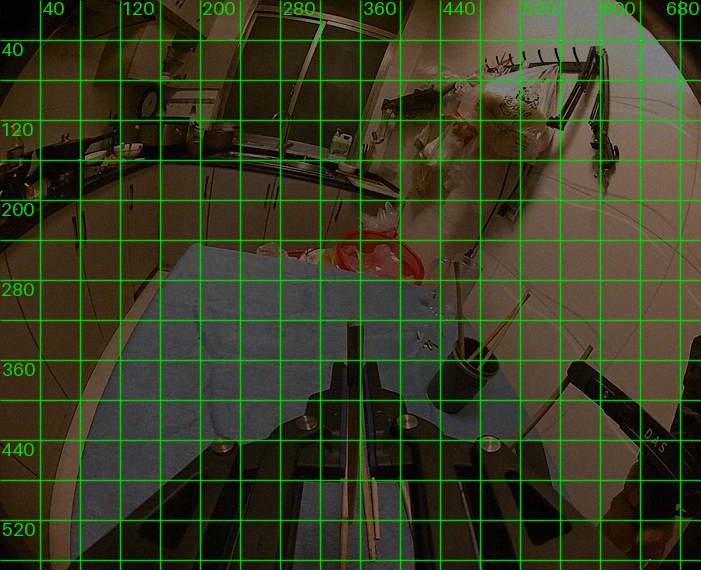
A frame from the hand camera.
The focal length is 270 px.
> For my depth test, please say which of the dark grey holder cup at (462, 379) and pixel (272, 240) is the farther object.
pixel (272, 240)
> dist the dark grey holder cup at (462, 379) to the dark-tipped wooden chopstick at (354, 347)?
296 millimetres
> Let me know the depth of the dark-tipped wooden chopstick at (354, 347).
114 millimetres
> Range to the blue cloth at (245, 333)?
390 millimetres
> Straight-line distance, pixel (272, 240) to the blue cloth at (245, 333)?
1261 millimetres
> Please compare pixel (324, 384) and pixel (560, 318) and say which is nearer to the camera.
pixel (324, 384)
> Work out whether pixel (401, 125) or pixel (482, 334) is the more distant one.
pixel (401, 125)
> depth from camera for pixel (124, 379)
240 millimetres
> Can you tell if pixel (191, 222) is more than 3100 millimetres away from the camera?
no
